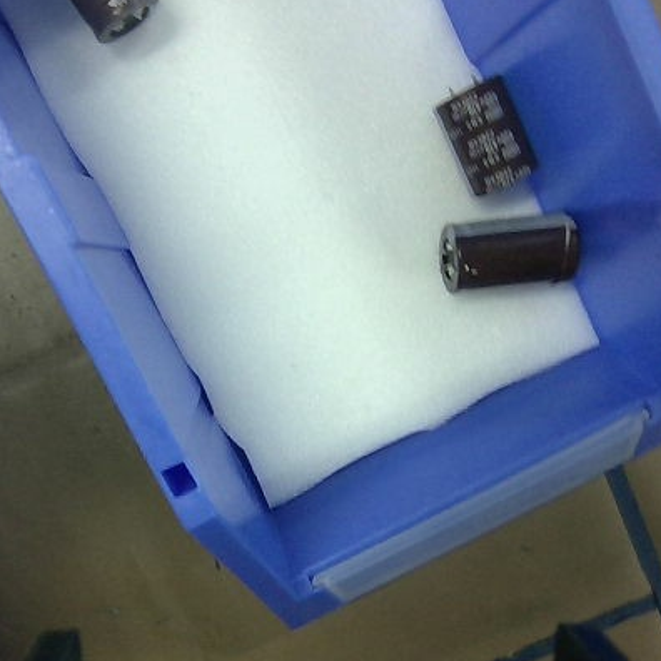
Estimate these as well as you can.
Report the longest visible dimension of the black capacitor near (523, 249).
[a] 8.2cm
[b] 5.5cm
b
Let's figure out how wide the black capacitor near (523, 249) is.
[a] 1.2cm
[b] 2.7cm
b
